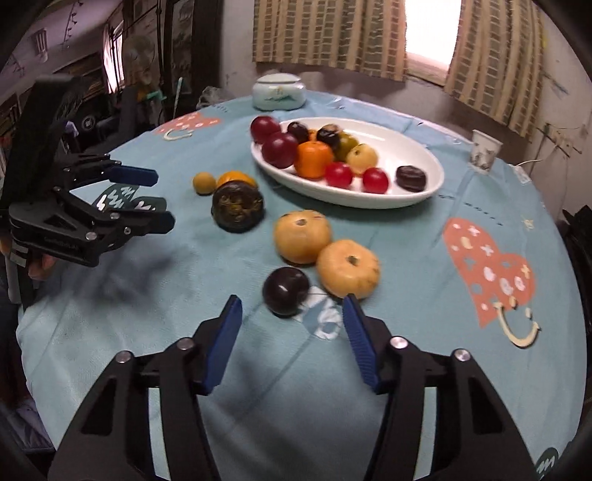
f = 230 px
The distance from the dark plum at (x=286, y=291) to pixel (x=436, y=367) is 98 millimetres.
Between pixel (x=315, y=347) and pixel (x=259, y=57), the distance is 1470 millimetres.
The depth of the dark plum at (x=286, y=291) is 140 millimetres.
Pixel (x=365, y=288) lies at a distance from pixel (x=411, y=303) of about 51 millimetres.
